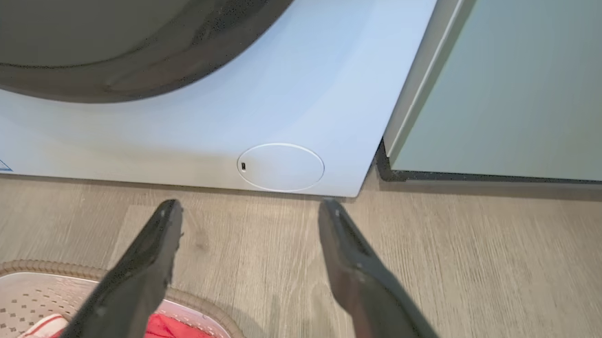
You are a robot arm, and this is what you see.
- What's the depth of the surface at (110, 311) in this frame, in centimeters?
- About 6.7cm from the camera.
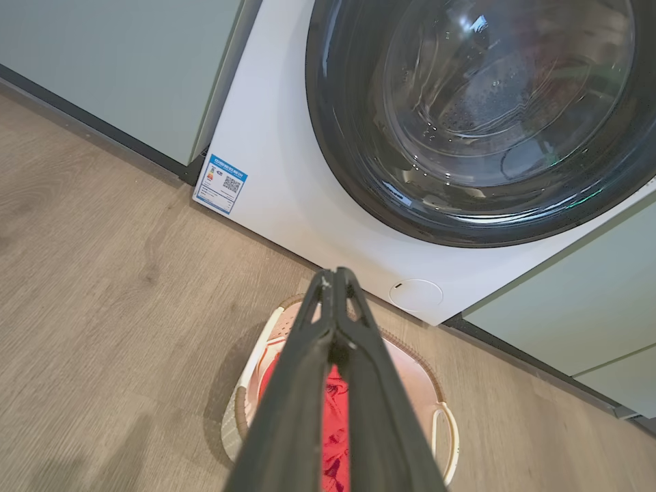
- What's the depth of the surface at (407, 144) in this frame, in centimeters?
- About 48.9cm from the camera.
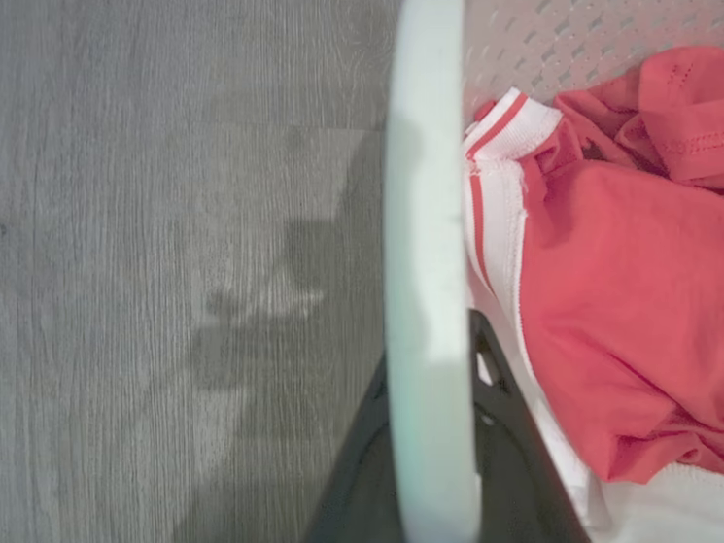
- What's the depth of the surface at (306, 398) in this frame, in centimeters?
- About 37.3cm from the camera.
